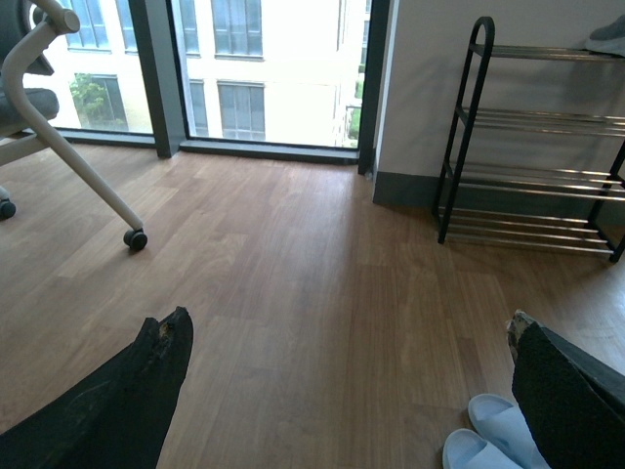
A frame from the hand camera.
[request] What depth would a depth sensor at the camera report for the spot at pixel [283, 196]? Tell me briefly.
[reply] Maybe 1.28 m.
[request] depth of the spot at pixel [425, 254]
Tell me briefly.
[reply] I'd estimate 1.03 m.
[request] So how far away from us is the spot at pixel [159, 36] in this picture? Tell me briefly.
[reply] Looks like 1.41 m.
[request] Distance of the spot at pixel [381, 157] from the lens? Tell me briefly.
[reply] About 1.22 m from the camera.
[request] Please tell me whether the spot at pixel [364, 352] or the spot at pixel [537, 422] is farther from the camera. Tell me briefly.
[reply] The spot at pixel [364, 352] is the farther one.
